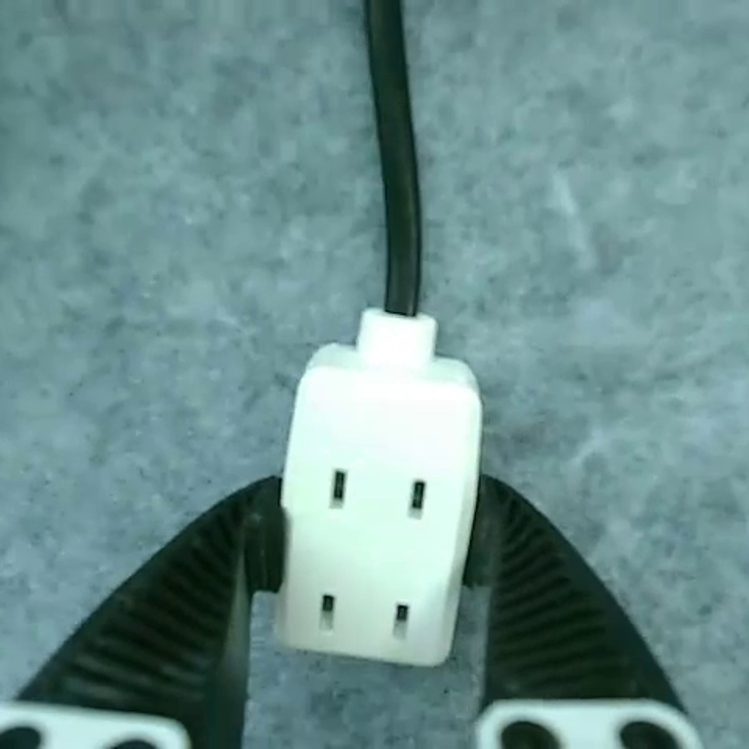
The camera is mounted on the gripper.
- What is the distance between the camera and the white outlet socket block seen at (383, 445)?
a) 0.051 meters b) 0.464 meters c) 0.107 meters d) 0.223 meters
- c
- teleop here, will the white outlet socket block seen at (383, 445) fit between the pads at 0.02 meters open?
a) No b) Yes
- a
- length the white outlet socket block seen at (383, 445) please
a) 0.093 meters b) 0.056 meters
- b
